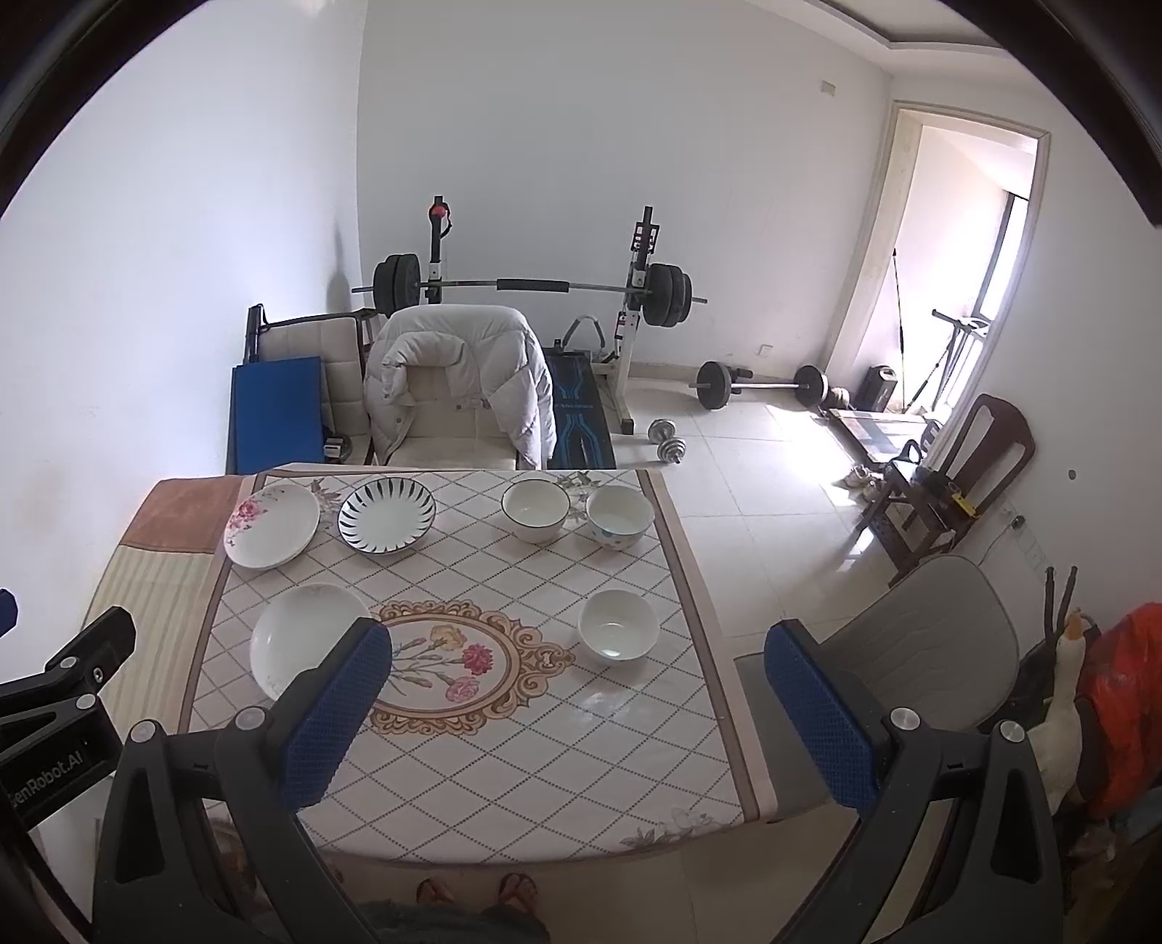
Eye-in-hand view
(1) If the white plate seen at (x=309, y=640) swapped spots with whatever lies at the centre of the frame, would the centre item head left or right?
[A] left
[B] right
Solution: [A] left
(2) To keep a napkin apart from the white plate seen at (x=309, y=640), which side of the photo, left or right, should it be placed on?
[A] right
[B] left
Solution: [A] right
